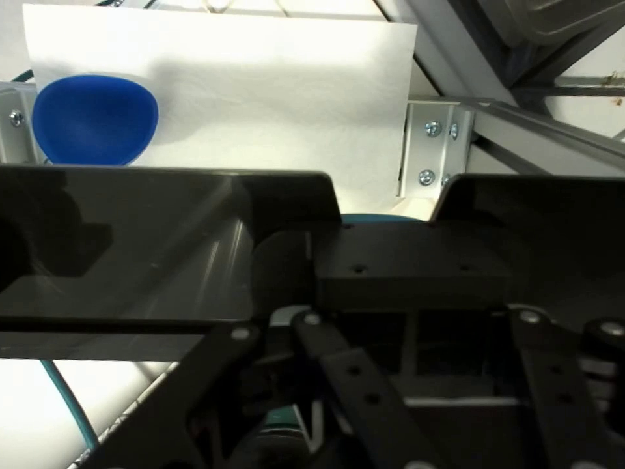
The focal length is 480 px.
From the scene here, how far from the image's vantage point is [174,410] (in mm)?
91

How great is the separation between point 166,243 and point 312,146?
0.233 meters

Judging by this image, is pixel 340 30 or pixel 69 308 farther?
pixel 340 30

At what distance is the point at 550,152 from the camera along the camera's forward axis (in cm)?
24.3

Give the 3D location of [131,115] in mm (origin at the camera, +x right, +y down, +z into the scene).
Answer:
(-132, -87, 349)

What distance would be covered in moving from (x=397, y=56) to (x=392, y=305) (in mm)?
275

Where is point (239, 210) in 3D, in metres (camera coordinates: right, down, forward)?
(-0.026, -0.009, 0.169)

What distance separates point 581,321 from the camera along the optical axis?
19.1cm

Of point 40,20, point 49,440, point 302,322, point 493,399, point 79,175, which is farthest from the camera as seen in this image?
point 49,440

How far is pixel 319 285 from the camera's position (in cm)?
13.6

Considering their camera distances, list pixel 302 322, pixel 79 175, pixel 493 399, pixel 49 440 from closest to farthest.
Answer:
pixel 493 399, pixel 302 322, pixel 79 175, pixel 49 440

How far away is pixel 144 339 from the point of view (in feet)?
0.603

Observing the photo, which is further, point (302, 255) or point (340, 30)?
point (340, 30)

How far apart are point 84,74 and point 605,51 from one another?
0.446m

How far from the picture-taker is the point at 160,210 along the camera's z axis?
169mm

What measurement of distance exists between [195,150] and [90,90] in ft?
0.283

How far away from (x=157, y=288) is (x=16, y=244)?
52mm

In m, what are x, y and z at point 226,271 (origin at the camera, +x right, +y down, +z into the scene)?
(-0.032, 0.014, 0.179)

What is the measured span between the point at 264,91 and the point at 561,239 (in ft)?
0.846

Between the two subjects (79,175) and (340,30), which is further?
(340,30)

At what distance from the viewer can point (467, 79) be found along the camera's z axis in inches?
16.55

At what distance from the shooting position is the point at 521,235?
176 millimetres

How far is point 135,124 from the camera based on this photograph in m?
0.347
